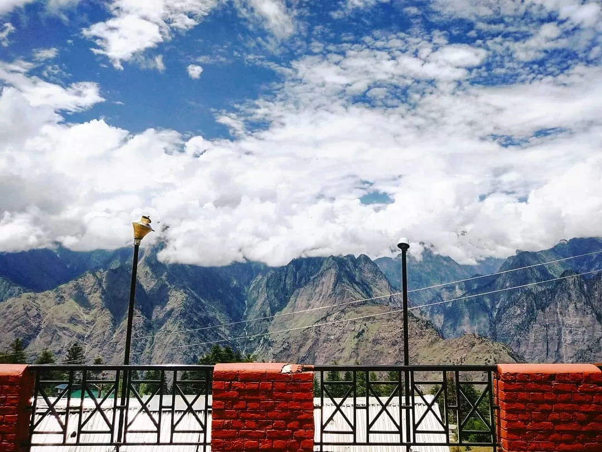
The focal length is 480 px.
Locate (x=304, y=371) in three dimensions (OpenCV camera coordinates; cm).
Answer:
(4, 176, 589)

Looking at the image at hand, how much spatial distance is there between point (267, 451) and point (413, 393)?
2302mm

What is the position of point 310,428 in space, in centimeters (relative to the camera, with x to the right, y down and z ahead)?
(12, 245, 585)

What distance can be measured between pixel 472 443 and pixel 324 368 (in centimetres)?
211

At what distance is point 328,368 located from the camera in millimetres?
6094

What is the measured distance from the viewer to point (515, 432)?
5828 mm

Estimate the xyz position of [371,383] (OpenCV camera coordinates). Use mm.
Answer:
(885, 1970, 6082)

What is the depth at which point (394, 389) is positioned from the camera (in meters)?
6.55

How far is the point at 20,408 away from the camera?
19.6 ft

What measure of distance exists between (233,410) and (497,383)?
334cm

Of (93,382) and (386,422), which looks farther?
(386,422)

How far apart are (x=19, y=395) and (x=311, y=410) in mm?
3589

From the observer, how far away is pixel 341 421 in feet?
123

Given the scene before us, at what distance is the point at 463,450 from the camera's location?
4762 cm

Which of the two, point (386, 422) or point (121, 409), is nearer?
point (121, 409)

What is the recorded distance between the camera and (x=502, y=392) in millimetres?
5898

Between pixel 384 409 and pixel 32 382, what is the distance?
4.52 m

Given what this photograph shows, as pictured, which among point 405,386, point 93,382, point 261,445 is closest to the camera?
point 93,382

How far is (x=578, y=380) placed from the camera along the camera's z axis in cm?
577

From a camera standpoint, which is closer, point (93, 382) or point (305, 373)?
point (93, 382)

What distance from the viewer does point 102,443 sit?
618 centimetres

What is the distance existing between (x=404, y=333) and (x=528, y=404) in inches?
145

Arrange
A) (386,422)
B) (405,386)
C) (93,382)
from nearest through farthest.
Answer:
(93,382) < (405,386) < (386,422)
